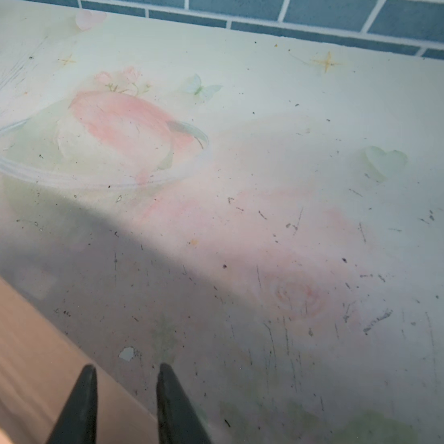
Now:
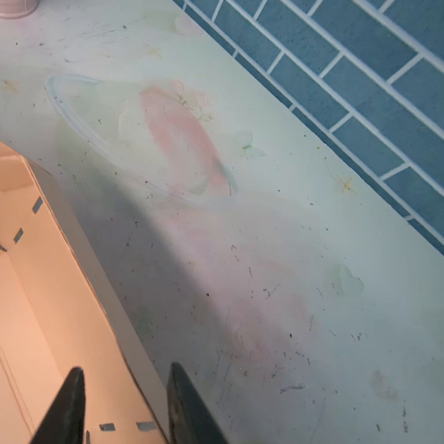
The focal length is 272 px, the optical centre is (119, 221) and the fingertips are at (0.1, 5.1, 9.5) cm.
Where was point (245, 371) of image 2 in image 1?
[309, 330]
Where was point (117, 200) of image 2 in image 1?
[87, 221]
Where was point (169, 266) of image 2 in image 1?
[168, 258]
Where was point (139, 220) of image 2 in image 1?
[118, 229]
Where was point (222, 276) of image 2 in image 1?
[232, 237]
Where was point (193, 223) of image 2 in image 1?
[175, 199]
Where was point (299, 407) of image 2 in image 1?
[398, 339]
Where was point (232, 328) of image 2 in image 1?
[269, 288]
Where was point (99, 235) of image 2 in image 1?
[84, 267]
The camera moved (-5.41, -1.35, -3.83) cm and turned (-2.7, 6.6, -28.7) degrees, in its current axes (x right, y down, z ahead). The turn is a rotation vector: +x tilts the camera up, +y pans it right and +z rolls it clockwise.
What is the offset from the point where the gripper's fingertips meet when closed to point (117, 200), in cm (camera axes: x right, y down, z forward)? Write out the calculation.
In image 1: (87, 221)
Lens distortion: small
With the camera's turn undone = (87, 221) rotated by (2.7, -6.6, 28.7) degrees = (63, 185)
Shift in x = 63 - 117 = -54 px
Pixels from centre = 63 - 119 = -56 px
Depth = (focal length * move right - pixels from centre * move ahead) / shift = (272 * (-5.41) - (-56) * (-3.83)) / (-54) = (-1471.52 - 214.48) / (-54) = -1686 / (-54) = 31.2 cm
Right of the camera: about -0.3 cm
Down from the camera: about -2.2 cm
From the fingertips = (right, down, depth) - fingertips = (-0.3, -2.2, 31.2) - (0.1, 5.1, 9.5) = (-0.4, -7.3, 21.7) cm
Between the fingers? no
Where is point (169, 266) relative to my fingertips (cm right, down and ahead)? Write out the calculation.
In image 1: (168, 258)
Lens distortion: small
With the camera's turn undone = (168, 258) rotated by (2.7, -6.6, 28.7) degrees = (117, 256)
Shift in x = 117 - 169 = -52 px
Pixels from centre = 117 - 119 = -2 px
Depth = (focal length * move right - pixels from centre * move ahead) / shift = (272 * (-5.41) - (-2) * (-3.83)) / (-52) = (-1471.52 - 7.66) / (-52) = -1479.18 / (-52) = 28.4 cm
Right of the camera: about 5.2 cm
Down from the camera: about 4.4 cm
From the fingertips = (right, down, depth) - fingertips = (5.2, 4.4, 28.4) - (0.1, 5.1, 9.5) = (5.1, -0.7, 18.9) cm
Between the fingers? no
